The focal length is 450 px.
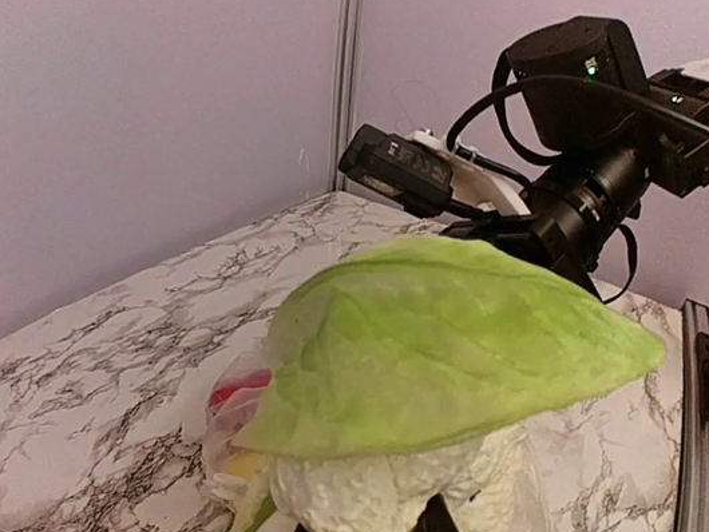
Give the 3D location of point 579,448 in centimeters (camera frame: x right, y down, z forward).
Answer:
(21.3, 17.4, 36.8)

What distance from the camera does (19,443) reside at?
1.048 ft

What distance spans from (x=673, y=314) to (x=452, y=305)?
70.5cm

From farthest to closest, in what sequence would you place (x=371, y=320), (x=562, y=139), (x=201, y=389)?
1. (x=201, y=389)
2. (x=562, y=139)
3. (x=371, y=320)

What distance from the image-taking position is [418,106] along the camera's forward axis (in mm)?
807

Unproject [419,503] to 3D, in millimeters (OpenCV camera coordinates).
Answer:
(11, 42, 72)

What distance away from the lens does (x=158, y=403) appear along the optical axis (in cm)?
39.4

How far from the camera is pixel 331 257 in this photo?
67.3 centimetres

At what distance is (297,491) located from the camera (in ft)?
0.237

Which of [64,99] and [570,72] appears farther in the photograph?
[64,99]

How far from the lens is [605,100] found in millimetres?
196

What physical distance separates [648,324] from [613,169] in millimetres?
465

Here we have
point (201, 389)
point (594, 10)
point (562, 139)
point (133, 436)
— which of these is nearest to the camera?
point (562, 139)

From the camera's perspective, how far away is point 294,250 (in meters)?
0.688

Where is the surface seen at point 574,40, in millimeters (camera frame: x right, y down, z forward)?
(111, -116, 192)

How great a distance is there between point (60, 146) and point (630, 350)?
1.955 ft

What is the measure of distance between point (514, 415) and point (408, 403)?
0.018 m

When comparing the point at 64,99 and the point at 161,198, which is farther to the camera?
the point at 161,198

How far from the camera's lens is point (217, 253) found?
660 millimetres

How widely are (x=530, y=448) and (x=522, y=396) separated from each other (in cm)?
36.4

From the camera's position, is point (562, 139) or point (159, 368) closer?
point (562, 139)

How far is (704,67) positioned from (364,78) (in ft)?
2.307

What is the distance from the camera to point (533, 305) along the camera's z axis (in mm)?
76
